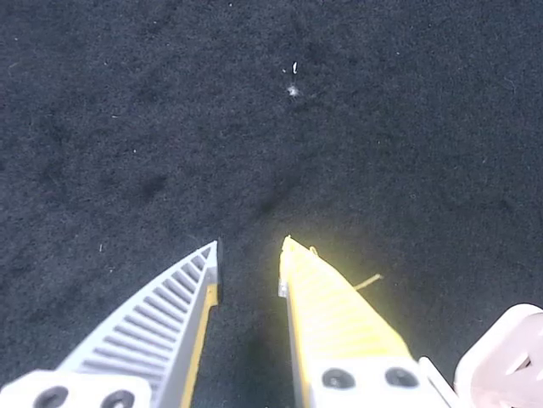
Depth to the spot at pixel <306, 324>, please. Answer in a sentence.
From the lens, the spot at pixel <306, 324> is about 9.4 cm away.
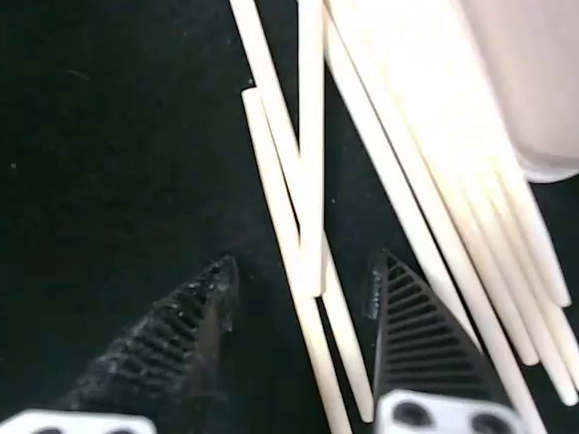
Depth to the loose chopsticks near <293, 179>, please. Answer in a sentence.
From the lens, the loose chopsticks near <293, 179> is about 12.1 cm away.
